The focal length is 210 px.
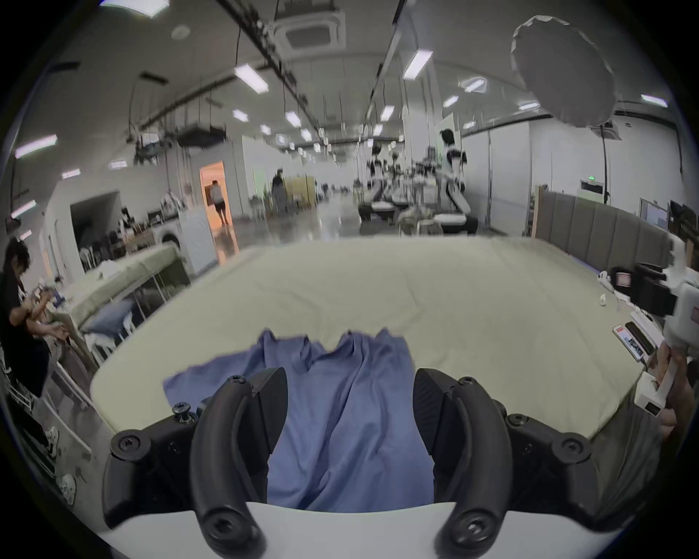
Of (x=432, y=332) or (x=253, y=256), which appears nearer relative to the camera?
(x=432, y=332)

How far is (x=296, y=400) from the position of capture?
0.271m

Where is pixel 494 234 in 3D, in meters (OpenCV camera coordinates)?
(2.353, -0.740, 2.779)

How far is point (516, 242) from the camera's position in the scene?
948 millimetres

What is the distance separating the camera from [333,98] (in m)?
5.898

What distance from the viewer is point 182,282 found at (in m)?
1.528

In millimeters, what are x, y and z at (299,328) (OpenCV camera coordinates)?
(-111, 107, 441)

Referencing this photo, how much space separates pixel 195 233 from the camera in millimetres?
2019

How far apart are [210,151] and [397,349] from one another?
840.6 centimetres

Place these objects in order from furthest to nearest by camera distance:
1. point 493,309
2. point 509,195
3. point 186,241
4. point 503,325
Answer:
1. point 509,195
2. point 186,241
3. point 493,309
4. point 503,325

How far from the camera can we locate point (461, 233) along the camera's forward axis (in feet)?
8.000

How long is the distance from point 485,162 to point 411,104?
3.588 metres

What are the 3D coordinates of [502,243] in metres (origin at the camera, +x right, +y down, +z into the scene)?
(0.849, -0.206, 0.932)

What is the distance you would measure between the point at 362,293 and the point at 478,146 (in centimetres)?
406.3

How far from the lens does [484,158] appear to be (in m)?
2.717

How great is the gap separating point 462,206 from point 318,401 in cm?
294.3

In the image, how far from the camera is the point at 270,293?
23.91 inches

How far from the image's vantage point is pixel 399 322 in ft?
1.433

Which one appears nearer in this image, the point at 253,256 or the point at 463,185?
the point at 253,256

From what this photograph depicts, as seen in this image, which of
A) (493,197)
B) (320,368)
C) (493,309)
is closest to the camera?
(320,368)

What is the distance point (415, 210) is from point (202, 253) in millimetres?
2483

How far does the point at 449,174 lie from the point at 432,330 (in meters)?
2.488

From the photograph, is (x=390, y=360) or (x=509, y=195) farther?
(x=509, y=195)
